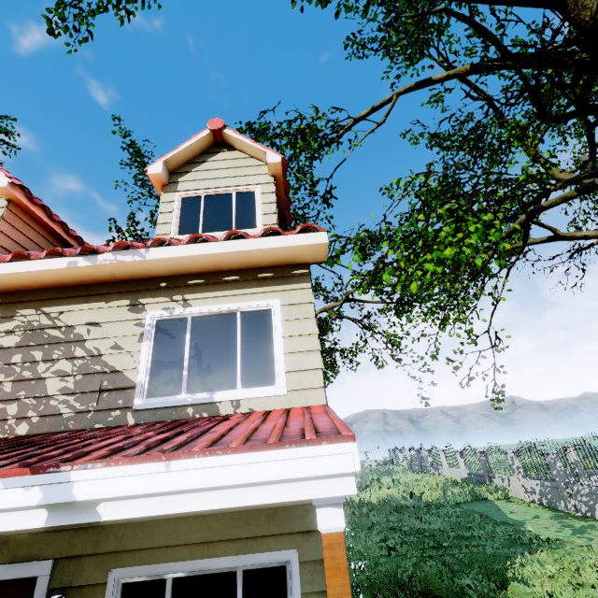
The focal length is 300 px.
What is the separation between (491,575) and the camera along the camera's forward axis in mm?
7840

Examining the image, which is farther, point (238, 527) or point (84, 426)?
point (84, 426)

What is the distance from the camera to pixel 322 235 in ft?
14.5

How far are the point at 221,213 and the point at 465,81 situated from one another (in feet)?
77.4

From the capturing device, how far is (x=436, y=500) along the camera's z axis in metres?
16.9

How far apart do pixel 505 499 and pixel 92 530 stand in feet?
66.8

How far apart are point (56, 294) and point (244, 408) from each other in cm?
353

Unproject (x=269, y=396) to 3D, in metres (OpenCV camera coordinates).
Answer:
(-0.39, 1.28, 3.92)

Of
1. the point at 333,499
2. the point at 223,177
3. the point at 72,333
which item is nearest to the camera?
the point at 333,499

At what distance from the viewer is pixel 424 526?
488 inches

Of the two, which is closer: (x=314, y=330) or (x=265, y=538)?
(x=265, y=538)

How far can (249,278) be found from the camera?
4.70 m

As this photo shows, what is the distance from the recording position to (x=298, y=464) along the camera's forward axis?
1.78 meters

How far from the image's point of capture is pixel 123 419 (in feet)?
12.6

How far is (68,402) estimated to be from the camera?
3.96 m

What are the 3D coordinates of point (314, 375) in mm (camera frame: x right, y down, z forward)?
(207, 1024, 4020)

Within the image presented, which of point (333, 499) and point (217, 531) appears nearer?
point (333, 499)

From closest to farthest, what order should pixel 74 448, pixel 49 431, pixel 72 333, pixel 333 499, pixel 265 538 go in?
1. pixel 333 499
2. pixel 74 448
3. pixel 265 538
4. pixel 49 431
5. pixel 72 333

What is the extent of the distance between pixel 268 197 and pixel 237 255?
1.60m

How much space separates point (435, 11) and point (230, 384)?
949cm

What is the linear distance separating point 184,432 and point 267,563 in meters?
1.79

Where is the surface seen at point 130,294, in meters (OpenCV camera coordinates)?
(-2.63, -0.07, 4.66)

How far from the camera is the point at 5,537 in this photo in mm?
3334
